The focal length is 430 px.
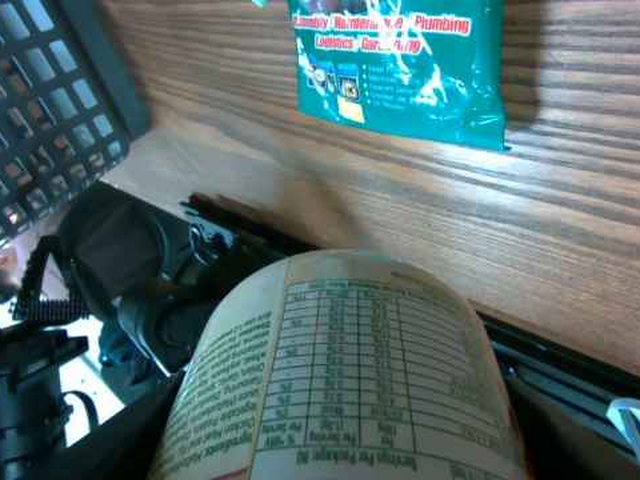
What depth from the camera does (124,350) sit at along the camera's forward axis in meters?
2.263

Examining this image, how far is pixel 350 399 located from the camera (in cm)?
6.2

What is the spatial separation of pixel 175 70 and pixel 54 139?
5.34 inches

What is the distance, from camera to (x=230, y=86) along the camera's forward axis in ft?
1.146

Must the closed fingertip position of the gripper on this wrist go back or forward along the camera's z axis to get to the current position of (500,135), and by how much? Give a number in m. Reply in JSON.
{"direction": "forward", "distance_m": 0.096}

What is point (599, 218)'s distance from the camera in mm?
203

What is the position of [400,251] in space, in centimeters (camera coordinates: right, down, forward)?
(6.2, 0.9, 32.6)

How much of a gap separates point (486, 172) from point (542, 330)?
11.7cm

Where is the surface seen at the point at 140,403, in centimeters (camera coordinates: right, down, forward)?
(-3.3, 3.0, 8.2)

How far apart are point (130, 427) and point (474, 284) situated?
256 millimetres

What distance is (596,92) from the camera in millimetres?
173

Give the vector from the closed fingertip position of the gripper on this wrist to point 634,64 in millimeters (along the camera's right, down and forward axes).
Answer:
(116, -102, 64)

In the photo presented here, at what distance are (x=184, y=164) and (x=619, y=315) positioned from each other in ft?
1.443

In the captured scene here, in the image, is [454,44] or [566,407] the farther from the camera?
[566,407]

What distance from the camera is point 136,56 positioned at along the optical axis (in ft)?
1.397

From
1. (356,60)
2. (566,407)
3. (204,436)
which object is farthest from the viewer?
(566,407)

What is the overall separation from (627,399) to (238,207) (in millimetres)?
376

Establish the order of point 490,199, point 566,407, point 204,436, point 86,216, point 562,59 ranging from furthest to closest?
1. point 86,216
2. point 566,407
3. point 490,199
4. point 562,59
5. point 204,436

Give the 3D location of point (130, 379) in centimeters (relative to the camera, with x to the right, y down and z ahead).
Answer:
(-96.7, 71.3, 225.8)

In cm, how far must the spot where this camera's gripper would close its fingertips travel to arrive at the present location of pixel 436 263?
22.6

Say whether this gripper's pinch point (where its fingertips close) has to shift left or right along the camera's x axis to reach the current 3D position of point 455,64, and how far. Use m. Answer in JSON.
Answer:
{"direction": "right", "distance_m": 0.054}

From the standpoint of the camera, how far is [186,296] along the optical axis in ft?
1.239

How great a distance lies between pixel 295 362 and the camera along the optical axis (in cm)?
6.8

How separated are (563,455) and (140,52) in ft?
1.502

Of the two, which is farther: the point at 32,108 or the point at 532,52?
the point at 32,108

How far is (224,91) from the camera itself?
36.0 centimetres

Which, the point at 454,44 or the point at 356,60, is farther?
the point at 356,60
